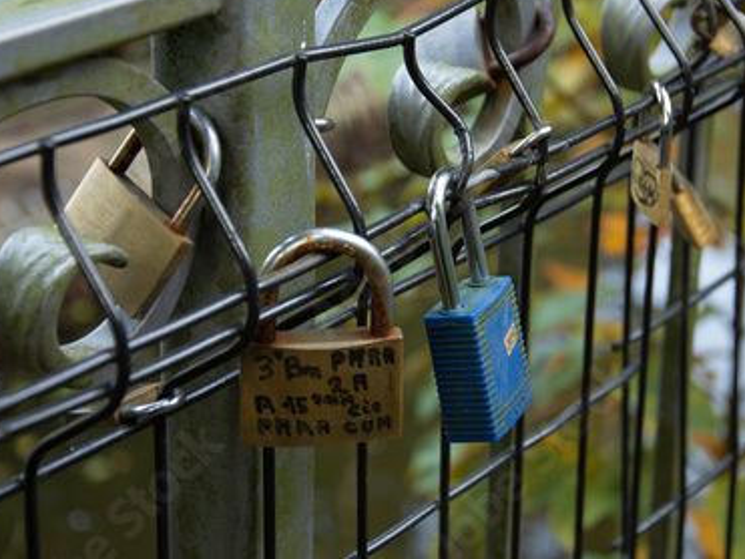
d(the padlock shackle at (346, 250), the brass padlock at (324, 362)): 3 cm.
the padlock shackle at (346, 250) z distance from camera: 57 cm.
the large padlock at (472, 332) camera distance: 58 cm.
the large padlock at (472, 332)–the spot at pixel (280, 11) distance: 11 cm.
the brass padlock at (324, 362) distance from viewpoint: 56 cm.
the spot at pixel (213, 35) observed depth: 57 cm.
